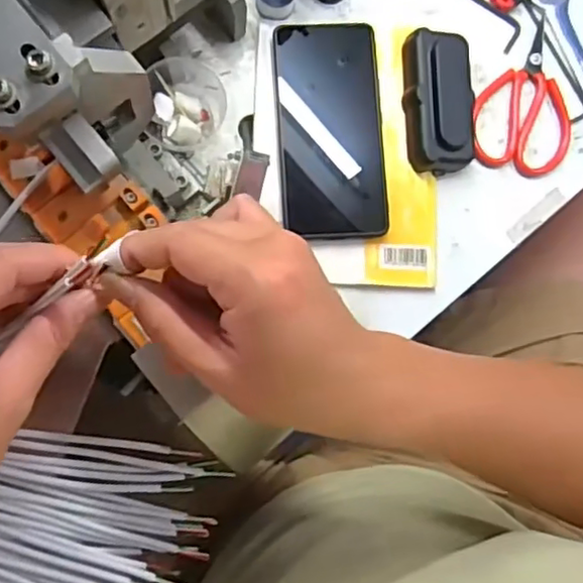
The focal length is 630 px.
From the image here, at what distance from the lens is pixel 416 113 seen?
475 mm

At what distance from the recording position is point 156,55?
0.43 meters

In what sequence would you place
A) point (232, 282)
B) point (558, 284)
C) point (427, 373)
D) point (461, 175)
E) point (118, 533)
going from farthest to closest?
1. point (558, 284)
2. point (461, 175)
3. point (118, 533)
4. point (427, 373)
5. point (232, 282)

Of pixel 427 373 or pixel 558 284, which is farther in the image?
pixel 558 284

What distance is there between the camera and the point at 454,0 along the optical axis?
0.50m

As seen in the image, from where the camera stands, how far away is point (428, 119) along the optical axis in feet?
1.54

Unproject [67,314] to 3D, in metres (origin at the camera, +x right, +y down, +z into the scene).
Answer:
(-0.096, 0.009, 0.269)

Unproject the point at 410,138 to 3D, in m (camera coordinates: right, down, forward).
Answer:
(0.090, -0.117, 0.481)

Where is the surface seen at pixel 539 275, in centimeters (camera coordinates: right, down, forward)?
(23.7, -1.6, 61.6)

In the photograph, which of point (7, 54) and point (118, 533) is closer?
point (7, 54)

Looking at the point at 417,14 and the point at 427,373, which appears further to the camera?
the point at 417,14

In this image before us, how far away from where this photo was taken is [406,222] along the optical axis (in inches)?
18.88

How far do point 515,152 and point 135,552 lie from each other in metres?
0.39

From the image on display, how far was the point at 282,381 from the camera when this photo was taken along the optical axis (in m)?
0.25

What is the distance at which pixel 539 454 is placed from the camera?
33.0 centimetres

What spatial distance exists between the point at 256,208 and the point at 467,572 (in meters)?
0.19

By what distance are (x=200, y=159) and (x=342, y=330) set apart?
24.7cm

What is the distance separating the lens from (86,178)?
12.09 inches

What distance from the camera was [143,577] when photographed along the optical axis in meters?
0.33

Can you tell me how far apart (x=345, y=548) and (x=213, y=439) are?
108 mm

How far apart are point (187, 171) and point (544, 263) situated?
0.36m

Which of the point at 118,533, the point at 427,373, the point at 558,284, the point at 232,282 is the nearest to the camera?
the point at 232,282
